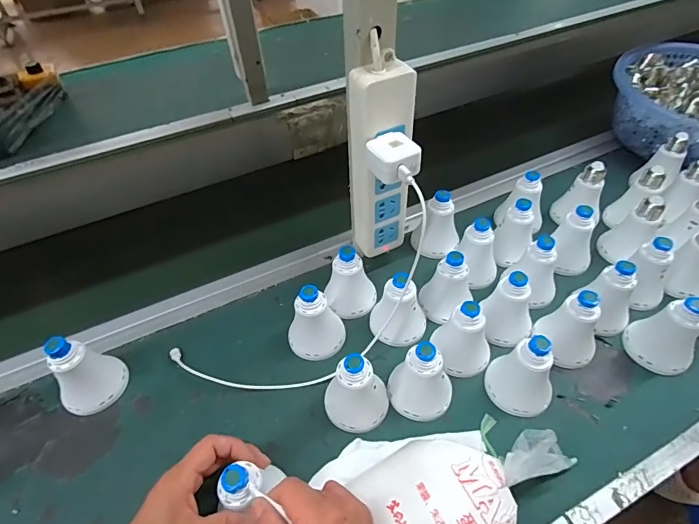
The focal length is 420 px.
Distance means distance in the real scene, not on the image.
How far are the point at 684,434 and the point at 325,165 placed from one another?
574 mm

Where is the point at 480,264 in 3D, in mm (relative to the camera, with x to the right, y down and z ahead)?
(162, 3, 513)

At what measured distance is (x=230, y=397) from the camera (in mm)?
441

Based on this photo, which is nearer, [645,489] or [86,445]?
[645,489]

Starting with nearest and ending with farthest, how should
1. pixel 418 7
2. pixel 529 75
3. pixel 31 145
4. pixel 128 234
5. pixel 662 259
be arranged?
pixel 662 259
pixel 128 234
pixel 31 145
pixel 529 75
pixel 418 7

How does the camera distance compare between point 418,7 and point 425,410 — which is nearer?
point 425,410

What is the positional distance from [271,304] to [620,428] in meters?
0.395

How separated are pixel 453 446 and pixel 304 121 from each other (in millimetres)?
558

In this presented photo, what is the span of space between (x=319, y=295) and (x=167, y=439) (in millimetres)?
207

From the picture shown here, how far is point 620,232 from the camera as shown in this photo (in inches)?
21.76

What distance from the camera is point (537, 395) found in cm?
40.4

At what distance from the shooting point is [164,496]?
30.5 cm

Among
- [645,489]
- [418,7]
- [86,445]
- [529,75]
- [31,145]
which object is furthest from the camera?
[418,7]

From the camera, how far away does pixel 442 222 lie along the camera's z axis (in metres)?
0.543

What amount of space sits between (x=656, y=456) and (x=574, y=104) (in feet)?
2.532

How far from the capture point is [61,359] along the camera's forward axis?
0.402 m

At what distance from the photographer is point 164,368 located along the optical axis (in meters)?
0.467

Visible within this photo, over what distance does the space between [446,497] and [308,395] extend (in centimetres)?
17.8

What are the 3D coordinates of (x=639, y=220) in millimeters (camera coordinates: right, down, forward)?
(365, -53, 524)

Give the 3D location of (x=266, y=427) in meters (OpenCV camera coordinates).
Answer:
(-0.084, 0.168, 0.423)

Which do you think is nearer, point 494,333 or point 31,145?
point 494,333

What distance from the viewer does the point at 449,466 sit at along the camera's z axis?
1.040 ft

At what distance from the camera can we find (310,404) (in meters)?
0.430
